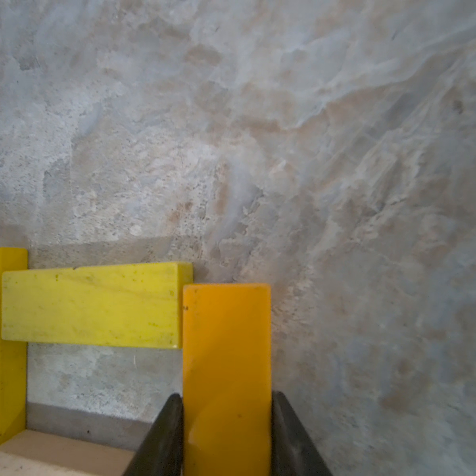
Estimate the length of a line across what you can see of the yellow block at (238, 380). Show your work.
True size: about 2.7 cm
Opposite edges: (183, 380), (270, 380)
Size in pixels = 270 - 183 = 87 px
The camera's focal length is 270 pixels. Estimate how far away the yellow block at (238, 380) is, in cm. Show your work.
Distance = focal length * true size / size in pixels = 270 * 2.7 / 87 = 8.4 cm
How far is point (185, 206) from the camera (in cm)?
11.3
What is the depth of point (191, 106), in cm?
11.4
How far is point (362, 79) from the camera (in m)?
0.094
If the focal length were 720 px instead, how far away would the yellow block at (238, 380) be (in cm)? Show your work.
Distance = focal length * true size / size in pixels = 720 * 2.7 / 87 = 22.3 cm
